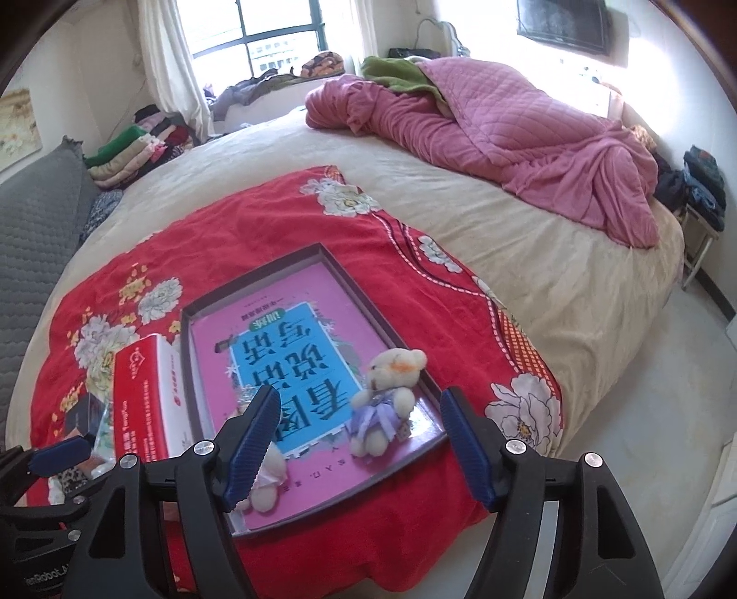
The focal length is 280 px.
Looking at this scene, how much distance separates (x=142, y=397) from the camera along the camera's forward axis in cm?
19.8

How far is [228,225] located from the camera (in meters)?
0.521

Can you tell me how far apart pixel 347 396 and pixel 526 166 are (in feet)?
1.947

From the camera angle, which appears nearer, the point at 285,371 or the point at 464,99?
the point at 285,371

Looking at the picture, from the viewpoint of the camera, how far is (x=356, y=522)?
19.0 cm

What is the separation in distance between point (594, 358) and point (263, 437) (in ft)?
1.159

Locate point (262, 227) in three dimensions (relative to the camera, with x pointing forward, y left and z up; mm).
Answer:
(475, 181, 159)

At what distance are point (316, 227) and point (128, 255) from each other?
51.1 centimetres

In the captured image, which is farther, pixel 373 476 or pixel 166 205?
pixel 166 205

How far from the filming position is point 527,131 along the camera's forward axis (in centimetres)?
47.4

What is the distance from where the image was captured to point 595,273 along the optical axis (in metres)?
0.333

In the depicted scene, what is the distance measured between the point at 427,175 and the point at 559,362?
1.657ft

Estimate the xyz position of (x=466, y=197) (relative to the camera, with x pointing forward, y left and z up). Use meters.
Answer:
(0.495, -0.201, 0.230)

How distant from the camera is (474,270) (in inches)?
14.01

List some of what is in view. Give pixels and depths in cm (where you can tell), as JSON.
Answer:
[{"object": "floor", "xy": [645, 414]}, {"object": "pink bear", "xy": [267, 479], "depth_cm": 19.9}]

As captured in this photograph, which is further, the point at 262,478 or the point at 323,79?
the point at 323,79

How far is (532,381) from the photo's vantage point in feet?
0.823

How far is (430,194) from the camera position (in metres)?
0.516
